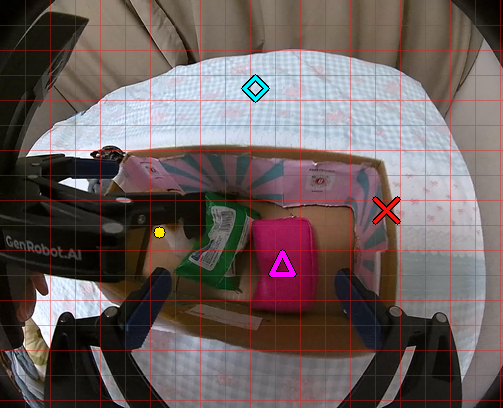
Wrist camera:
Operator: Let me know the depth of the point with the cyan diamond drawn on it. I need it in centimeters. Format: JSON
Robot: {"value_cm": 36.6}
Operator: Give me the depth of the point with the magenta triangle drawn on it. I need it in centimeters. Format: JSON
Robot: {"value_cm": 17.5}
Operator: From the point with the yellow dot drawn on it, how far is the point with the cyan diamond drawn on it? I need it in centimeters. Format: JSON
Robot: {"value_cm": 36.3}
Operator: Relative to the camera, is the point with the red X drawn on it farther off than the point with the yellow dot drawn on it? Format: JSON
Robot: {"value": false}
